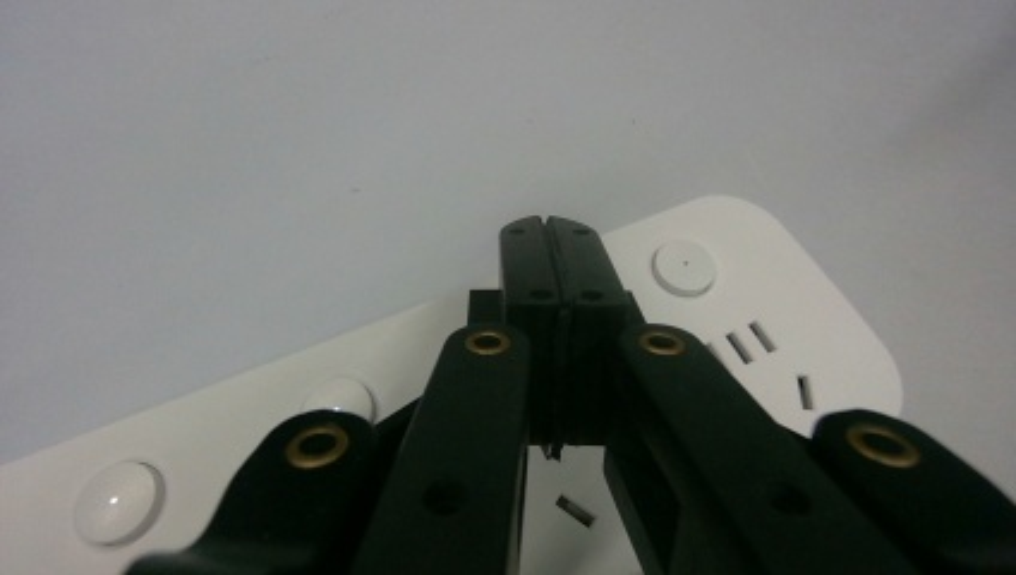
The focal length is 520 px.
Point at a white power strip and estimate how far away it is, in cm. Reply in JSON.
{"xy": [770, 315], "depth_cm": 12.0}
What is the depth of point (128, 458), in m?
0.102
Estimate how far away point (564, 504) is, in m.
0.100
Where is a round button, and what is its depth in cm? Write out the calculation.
Pixel: (681, 267)
Edges: (652, 268), (715, 268)
Size in pixels = 715 - 652 = 63 px
True size ≈ 1.5 cm
Distance from the camera = focal length * true size / size in pixels = 520 * 1.5 / 63 = 12.4 cm
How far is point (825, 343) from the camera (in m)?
0.117
